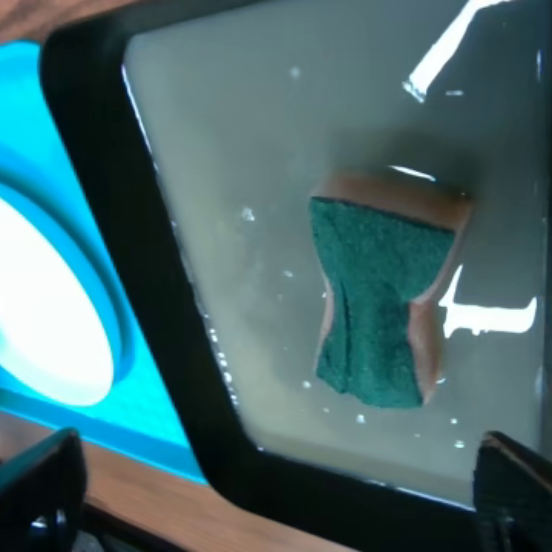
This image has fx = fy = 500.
To get the sponge out of the picture by the longest sideways route, do I slide it right or left? Left.
If air were blown at the sponge from the outside inward toward the photo's middle, which way would the sponge be pushed, right or left? Left.
